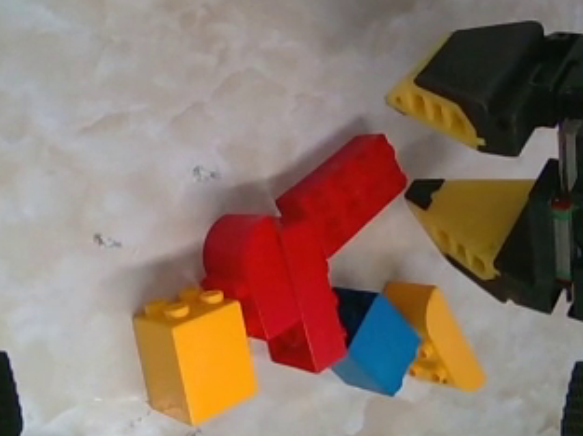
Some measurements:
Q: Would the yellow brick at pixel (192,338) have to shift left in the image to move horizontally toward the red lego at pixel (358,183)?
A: no
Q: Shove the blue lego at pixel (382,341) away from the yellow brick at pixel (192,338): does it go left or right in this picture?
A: right
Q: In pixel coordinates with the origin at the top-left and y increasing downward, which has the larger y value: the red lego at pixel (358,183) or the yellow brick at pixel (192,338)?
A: the yellow brick
